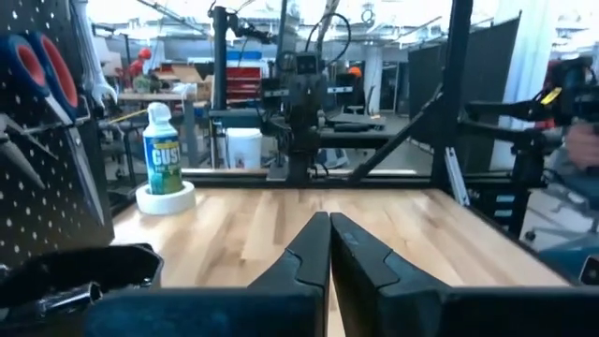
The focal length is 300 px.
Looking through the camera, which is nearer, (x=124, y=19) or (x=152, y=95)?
(x=152, y=95)

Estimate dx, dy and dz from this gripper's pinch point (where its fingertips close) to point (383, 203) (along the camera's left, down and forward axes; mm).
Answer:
(-174, 53, 579)

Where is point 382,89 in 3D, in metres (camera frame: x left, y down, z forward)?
(-1.139, -1.171, 4.308)

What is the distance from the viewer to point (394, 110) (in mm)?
4366

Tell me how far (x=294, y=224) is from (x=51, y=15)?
449mm

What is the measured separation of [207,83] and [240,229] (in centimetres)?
294.8

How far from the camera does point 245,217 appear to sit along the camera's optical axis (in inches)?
23.78

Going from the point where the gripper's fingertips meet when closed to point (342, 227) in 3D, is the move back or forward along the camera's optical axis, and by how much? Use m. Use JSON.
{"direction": "back", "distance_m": 0.019}

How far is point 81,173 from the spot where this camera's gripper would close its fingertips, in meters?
0.321

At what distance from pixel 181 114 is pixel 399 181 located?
8.840 feet

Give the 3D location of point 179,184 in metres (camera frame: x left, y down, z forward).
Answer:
(0.264, 0.028, 0.648)

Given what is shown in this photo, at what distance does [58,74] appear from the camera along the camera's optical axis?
0.319 meters

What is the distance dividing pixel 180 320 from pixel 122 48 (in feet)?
14.220

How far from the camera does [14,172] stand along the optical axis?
26.0 cm

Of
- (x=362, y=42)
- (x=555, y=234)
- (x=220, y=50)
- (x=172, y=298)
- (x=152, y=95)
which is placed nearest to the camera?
(x=172, y=298)

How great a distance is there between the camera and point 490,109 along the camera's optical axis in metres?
0.693

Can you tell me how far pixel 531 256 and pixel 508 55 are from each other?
3.359m

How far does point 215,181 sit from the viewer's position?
2.583 feet

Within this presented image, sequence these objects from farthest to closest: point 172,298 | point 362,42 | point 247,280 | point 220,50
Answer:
point 362,42
point 220,50
point 247,280
point 172,298

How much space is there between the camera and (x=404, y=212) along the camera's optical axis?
641 mm

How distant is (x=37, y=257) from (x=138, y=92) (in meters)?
3.137

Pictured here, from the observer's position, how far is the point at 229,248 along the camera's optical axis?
0.492 m

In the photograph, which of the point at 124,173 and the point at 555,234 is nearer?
the point at 555,234

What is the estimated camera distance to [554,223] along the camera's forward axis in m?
2.347

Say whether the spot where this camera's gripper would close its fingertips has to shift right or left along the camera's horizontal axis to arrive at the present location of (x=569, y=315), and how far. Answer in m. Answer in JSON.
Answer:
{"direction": "right", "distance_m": 0.022}

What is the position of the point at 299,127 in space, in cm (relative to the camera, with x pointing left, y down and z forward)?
(0.5, -10.3, 71.2)

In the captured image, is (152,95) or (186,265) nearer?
(186,265)
